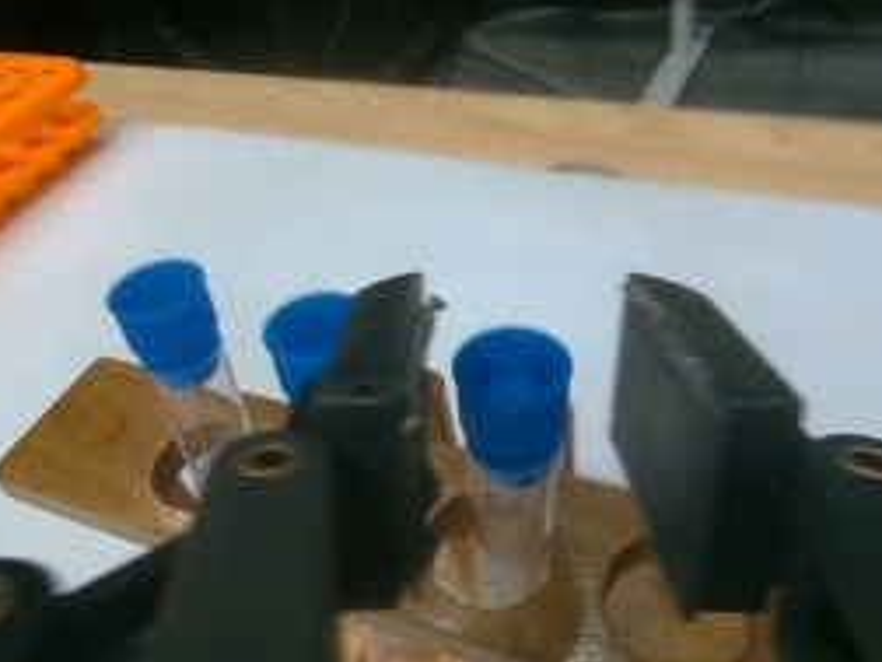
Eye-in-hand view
Okay, the blue cap @ [512, 362] versus the blue-capped test tube @ [162, 309]: which one's closer to the camera? -> The blue cap.
Give me the width of the blue cap @ [512, 362], please. In cm, please. -> About 1.2cm.
Measure the blue cap @ [512, 362] to the blue-capped test tube @ [162, 309], straight line. In cm, please. -> About 6.6cm.
